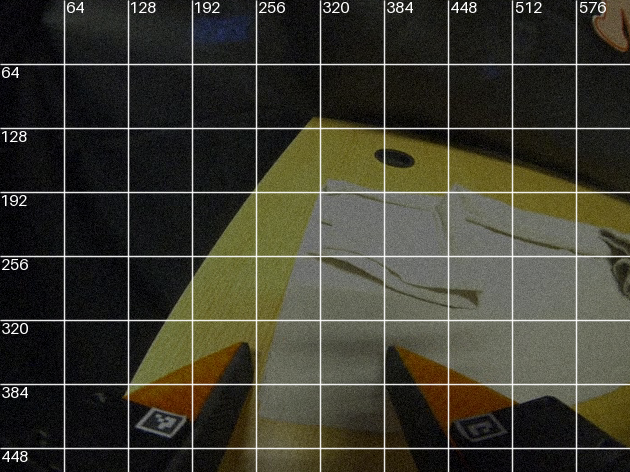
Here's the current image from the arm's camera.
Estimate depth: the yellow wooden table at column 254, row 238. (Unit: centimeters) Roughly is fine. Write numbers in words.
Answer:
twenty-three centimetres
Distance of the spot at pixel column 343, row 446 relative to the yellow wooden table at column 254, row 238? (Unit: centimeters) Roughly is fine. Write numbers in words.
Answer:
eighteen centimetres
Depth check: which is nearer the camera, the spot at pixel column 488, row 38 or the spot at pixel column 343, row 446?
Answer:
the spot at pixel column 343, row 446
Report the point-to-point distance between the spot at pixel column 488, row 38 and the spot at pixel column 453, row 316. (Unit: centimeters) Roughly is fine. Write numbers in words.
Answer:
forty-one centimetres
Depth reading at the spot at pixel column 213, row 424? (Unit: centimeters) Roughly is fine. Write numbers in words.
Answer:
eight centimetres
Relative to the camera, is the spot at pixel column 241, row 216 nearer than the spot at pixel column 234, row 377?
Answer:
no
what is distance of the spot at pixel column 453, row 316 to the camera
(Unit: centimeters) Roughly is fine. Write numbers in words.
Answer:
eighteen centimetres
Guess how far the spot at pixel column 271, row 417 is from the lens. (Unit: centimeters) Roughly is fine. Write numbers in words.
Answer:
twelve centimetres
